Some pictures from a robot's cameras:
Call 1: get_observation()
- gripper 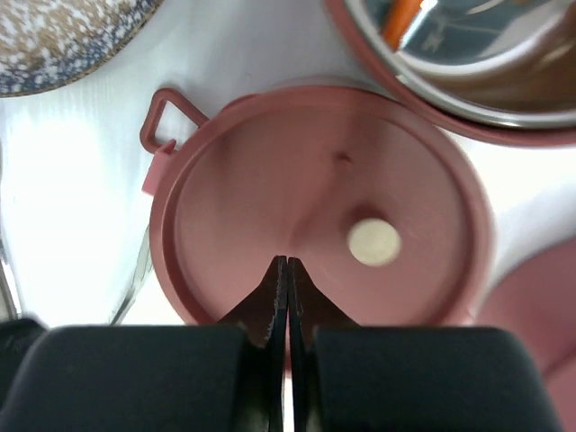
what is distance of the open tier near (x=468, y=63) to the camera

Roughly 174 millimetres from the viewpoint.

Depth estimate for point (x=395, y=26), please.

Looks like 163 millimetres.

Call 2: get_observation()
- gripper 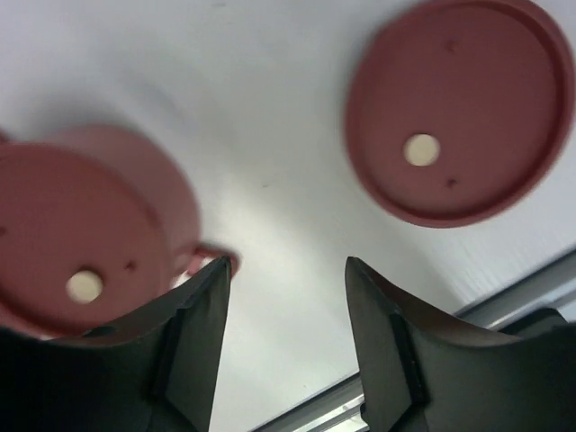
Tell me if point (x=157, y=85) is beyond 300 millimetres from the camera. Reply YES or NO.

NO.

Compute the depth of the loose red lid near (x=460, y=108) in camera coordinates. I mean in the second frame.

It's about 230 millimetres away.

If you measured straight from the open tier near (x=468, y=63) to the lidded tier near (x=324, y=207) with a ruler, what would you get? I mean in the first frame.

Straight line: 107 millimetres.

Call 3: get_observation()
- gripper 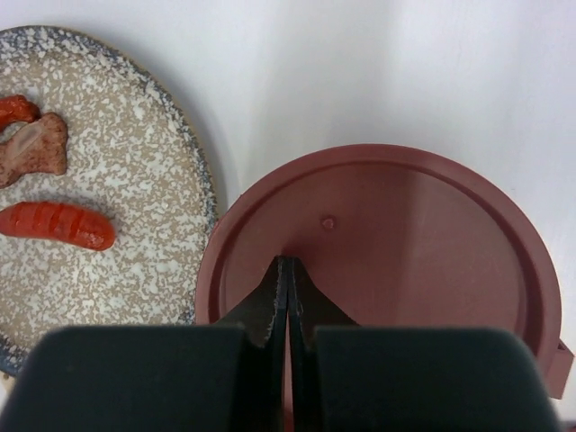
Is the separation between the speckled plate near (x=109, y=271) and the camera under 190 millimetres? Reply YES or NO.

NO.

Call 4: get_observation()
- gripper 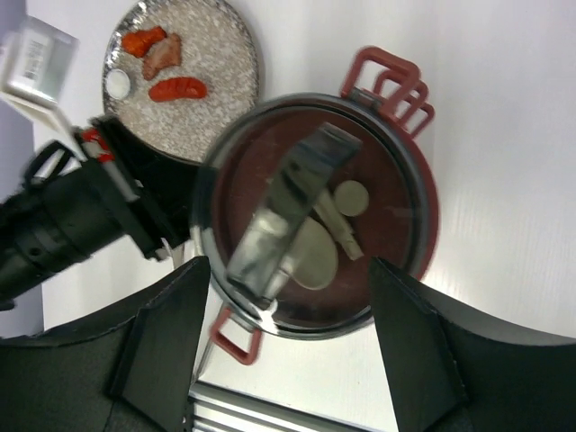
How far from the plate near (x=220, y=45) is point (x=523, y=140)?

Just about 388 millimetres.

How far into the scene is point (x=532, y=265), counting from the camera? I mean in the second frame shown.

Its depth is about 275 millimetres.

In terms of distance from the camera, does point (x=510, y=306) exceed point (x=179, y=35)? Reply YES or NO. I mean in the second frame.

YES.

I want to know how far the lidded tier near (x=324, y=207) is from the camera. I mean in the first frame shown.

Maybe 148 millimetres.

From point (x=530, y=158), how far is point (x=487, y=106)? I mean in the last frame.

71 millimetres

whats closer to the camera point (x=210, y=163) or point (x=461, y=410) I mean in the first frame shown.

Point (x=461, y=410), by the look of it.

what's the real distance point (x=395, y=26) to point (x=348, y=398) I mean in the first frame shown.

It comes to 175 millimetres.

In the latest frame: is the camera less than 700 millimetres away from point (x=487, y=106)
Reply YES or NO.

YES.

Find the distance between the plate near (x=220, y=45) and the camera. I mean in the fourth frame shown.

That's 475 millimetres.

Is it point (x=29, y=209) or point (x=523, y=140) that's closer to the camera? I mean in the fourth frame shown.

Point (x=29, y=209) is in front.

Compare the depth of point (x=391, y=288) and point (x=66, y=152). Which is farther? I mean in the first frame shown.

Point (x=66, y=152) is deeper.

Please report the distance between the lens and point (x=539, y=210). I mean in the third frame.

Its depth is about 220 millimetres.

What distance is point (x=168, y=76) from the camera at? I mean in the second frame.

I'd say 239 millimetres.

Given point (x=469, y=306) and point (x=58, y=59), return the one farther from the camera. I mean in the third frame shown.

I'd go with point (x=58, y=59).

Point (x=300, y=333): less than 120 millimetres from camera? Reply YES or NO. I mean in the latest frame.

NO.

